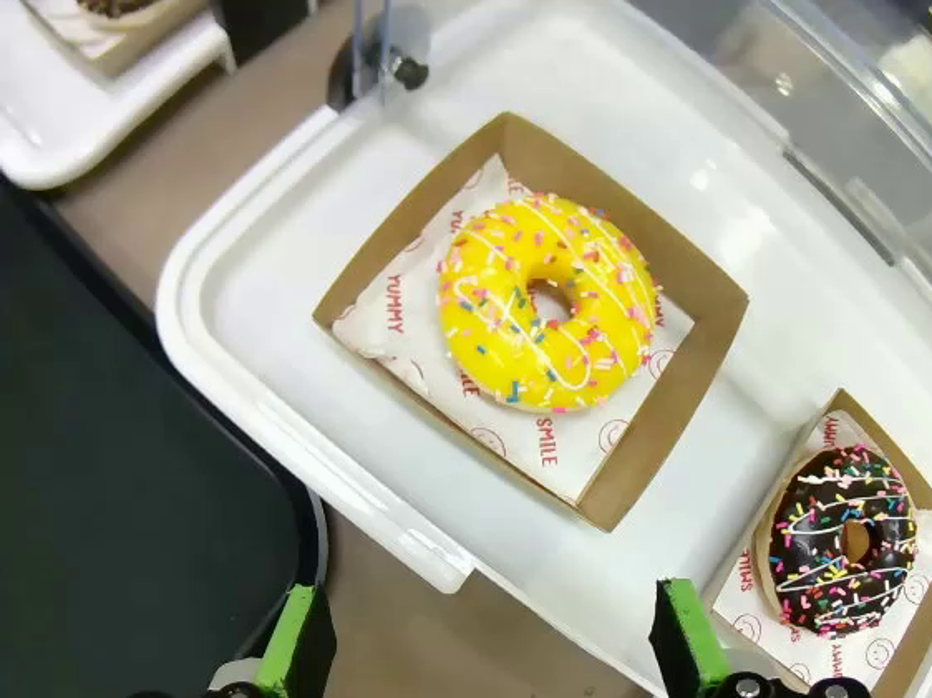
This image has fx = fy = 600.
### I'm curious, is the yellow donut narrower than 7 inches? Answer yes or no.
yes

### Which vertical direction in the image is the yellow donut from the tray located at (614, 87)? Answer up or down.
down

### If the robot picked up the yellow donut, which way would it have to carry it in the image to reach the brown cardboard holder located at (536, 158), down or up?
up

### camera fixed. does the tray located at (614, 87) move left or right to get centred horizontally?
left

